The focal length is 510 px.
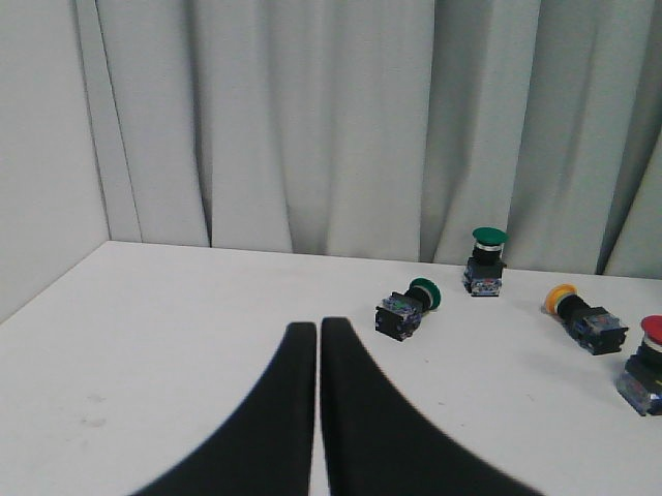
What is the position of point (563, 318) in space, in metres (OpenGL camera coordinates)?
(0.243, -0.098, -0.534)

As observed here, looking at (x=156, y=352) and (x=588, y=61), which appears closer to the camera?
(x=156, y=352)

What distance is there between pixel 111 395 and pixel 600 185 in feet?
1.843

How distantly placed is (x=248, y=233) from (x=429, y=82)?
299 mm

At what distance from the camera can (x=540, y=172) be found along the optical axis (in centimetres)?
61.3

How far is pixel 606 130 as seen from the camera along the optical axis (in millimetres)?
569

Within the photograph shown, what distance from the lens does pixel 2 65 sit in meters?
0.487

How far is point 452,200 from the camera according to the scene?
633mm

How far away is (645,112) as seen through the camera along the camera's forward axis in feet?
1.880

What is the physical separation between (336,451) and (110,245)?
26.91 inches

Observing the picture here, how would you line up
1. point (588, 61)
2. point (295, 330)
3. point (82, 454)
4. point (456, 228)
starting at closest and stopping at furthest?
1. point (295, 330)
2. point (82, 454)
3. point (588, 61)
4. point (456, 228)

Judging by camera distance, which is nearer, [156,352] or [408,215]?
[156,352]

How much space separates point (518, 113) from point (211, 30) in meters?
0.357

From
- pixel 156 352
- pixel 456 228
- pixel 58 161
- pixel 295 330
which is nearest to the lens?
pixel 295 330

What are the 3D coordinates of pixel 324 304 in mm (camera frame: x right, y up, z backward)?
(-7, -88, -562)

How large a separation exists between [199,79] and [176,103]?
1.60 inches

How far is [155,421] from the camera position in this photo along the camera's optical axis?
393 millimetres

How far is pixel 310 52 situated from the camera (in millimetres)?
585

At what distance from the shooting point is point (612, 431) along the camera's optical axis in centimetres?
39.6

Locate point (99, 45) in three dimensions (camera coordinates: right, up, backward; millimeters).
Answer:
(-268, 208, -593)

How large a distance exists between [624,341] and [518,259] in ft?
0.614

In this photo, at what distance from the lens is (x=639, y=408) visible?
41.6cm

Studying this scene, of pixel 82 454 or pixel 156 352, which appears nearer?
pixel 82 454
